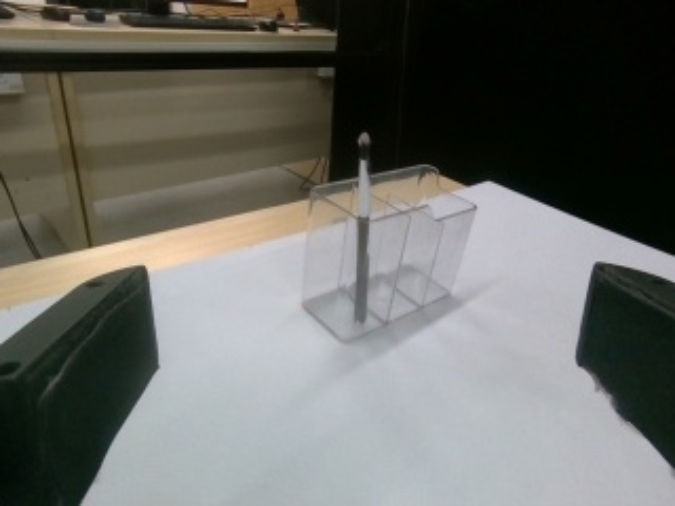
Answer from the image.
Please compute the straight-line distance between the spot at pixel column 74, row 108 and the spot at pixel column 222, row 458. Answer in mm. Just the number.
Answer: 1318
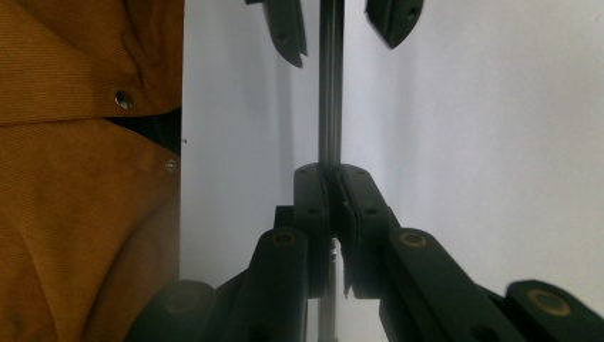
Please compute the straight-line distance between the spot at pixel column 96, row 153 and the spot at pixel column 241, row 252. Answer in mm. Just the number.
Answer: 124
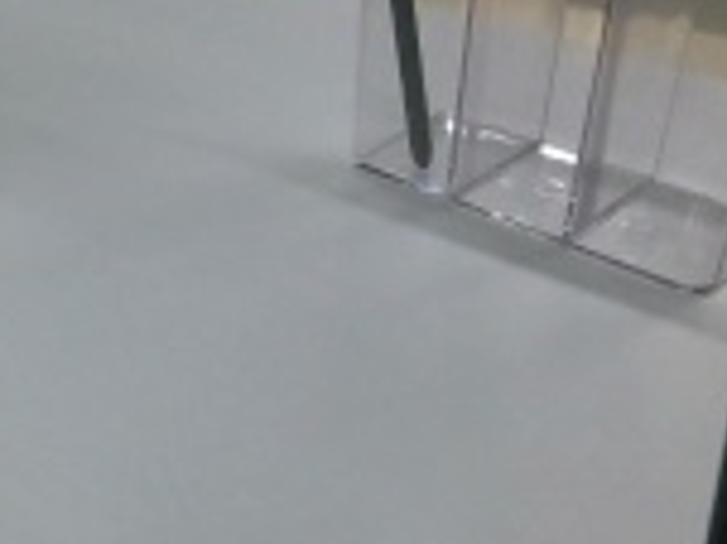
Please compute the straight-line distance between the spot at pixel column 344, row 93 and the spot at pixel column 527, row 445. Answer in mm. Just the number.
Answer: 210
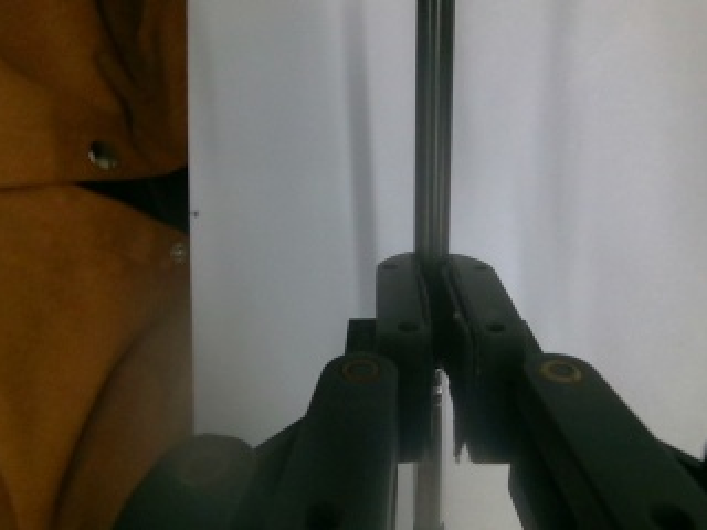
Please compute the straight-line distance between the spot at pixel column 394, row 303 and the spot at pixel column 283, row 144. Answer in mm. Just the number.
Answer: 110
